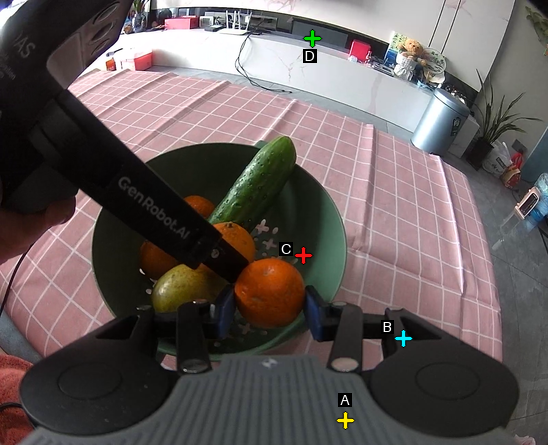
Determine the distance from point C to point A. 0.202 meters
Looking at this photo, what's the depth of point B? 0.065 meters
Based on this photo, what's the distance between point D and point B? 1.962 meters
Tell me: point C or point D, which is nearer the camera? point C
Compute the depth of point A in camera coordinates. 0.037 meters
